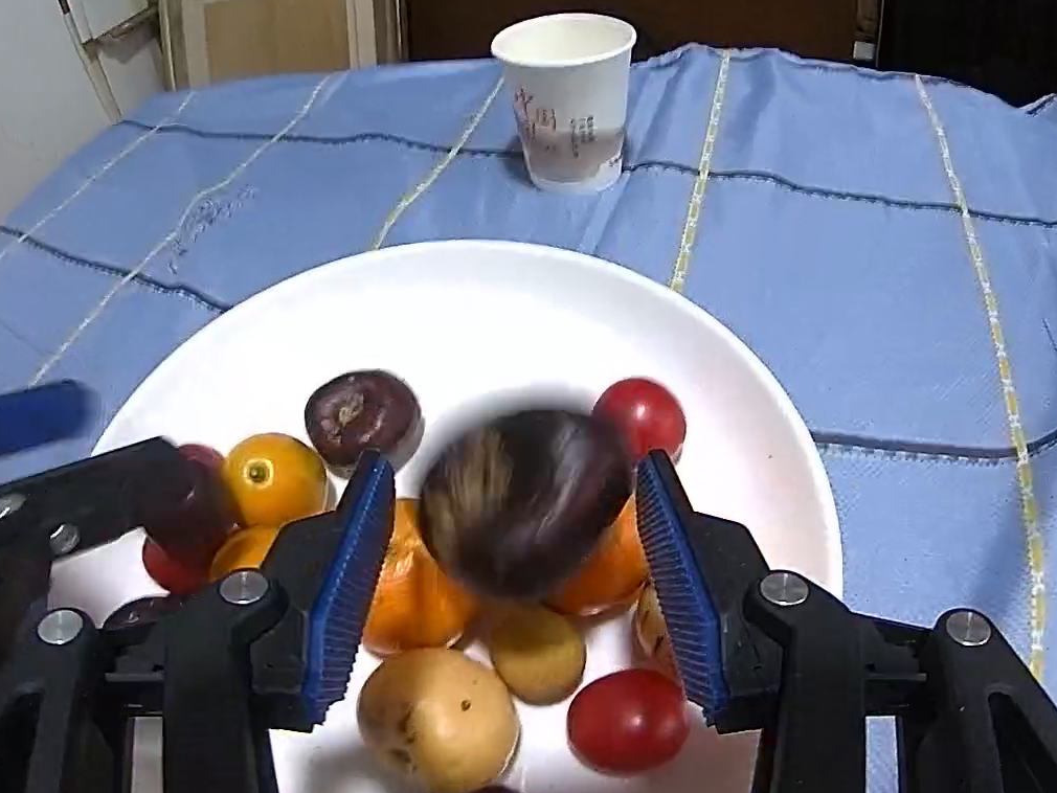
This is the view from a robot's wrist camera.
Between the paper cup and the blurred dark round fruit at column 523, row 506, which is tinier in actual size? the blurred dark round fruit
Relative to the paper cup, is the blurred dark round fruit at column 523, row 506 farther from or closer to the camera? closer
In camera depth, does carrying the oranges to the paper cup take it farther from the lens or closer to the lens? farther
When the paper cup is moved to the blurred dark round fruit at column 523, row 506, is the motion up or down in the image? down
